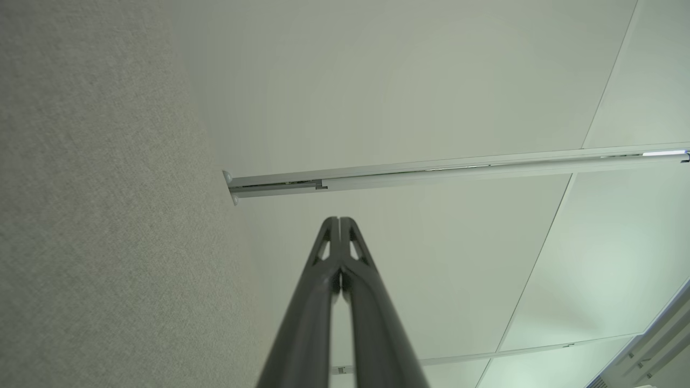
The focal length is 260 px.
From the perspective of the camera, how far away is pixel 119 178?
207 millimetres

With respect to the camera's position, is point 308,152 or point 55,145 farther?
point 308,152

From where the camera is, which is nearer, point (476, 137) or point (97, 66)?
point (97, 66)

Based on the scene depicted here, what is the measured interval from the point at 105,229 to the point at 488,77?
0.601 m

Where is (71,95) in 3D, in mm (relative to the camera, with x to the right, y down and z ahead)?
(-190, -78, 172)

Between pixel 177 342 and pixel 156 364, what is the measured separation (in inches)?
1.26

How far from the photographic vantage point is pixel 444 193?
2.079 ft

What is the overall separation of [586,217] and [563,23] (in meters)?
0.507

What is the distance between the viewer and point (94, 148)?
0.613 ft

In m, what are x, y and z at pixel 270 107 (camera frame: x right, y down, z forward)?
(-0.145, -0.196, 0.513)

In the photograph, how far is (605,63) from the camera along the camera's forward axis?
486mm

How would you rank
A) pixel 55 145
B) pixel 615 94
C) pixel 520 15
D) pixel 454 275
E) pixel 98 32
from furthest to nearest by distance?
1. pixel 454 275
2. pixel 615 94
3. pixel 520 15
4. pixel 98 32
5. pixel 55 145

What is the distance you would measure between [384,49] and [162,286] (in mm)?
489

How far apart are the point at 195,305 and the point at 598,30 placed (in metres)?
0.792

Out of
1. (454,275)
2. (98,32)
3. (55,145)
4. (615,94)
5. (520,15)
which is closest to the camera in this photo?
(55,145)

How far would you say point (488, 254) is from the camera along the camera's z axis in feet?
2.434

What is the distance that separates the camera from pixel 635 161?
59.5cm

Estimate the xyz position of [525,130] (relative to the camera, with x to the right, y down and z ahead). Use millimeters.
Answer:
(388, -165, 551)

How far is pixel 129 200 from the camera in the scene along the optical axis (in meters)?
0.216

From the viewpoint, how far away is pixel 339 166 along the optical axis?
23.13 inches

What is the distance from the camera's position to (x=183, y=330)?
26.2 cm

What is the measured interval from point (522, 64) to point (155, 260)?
648 millimetres
